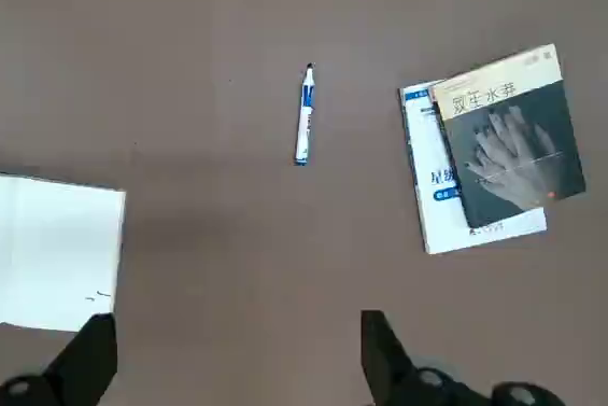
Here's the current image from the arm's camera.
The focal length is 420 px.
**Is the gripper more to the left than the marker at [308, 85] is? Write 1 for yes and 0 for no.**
1

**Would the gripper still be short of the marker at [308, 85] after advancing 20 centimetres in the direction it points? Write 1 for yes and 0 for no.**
1

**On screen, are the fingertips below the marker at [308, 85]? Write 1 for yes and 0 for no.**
1

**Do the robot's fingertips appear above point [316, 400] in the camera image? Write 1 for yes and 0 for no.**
1

